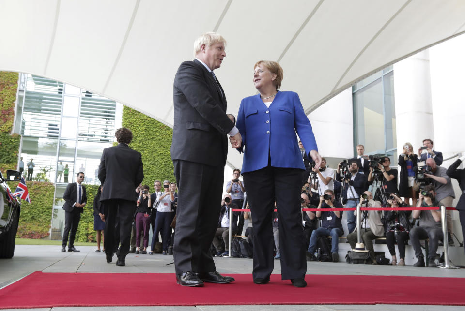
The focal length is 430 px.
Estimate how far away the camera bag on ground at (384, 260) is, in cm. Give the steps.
Edges: (376, 260), (389, 260)
Real span ≈ 21.0 cm
Span in pixels = 389 − 376 = 13 px
Depth = focal length × real span ÷ span in pixels = 430 × 21.0 ÷ 13 = 694.6 cm
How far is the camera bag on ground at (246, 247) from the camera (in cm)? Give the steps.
Edges: (245, 239), (246, 258)
Real span ≈ 36.3 cm
Span in pixels = √((246 − 245)² + (258 − 239)²) = 19 px
Depth = focal length × real span ÷ span in pixels = 430 × 36.3 ÷ 19 = 821.5 cm
